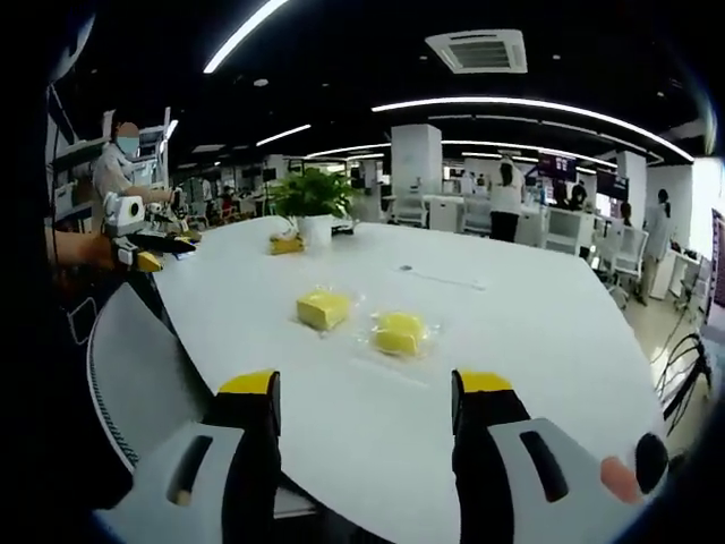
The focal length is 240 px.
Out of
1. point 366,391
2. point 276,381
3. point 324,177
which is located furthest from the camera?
point 324,177

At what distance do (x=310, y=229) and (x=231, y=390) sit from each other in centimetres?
89.5

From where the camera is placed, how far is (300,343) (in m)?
0.39

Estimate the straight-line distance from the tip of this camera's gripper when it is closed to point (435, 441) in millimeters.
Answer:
176

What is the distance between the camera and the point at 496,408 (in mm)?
66

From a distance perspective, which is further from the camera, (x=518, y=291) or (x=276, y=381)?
(x=518, y=291)

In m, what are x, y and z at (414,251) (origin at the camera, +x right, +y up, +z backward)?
(0.187, 0.065, -0.890)

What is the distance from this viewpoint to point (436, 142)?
524.9 centimetres

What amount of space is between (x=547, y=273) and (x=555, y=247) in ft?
6.53

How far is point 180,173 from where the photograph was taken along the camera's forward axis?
4347 millimetres

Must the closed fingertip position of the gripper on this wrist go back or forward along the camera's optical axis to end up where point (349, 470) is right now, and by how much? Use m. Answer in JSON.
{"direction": "forward", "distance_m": 0.053}

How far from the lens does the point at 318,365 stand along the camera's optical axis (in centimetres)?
34.3

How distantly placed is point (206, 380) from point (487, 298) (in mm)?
596

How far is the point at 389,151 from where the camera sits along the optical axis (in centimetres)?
545.4

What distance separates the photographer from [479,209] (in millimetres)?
2981

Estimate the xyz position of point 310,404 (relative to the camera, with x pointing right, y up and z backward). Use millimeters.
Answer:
(-70, -177, -271)

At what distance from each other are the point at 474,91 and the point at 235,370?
439.7 cm

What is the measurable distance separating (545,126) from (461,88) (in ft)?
9.04

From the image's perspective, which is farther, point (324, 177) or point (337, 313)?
point (324, 177)

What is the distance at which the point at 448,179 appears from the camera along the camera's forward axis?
5450mm

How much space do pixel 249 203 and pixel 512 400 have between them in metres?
6.21

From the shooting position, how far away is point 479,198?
2.99 m

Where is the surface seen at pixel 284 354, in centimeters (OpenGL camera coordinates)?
(-13.2, -14.3, -36.4)

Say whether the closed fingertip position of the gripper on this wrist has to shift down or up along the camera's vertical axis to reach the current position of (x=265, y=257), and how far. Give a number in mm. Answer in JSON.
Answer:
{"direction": "up", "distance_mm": 94}

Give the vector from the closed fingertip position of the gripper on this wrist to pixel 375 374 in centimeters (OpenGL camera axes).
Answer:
(0.5, -9.9, -19.5)

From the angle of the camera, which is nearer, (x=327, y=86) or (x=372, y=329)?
(x=372, y=329)

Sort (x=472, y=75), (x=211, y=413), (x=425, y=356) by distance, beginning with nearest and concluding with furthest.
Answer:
1. (x=211, y=413)
2. (x=425, y=356)
3. (x=472, y=75)
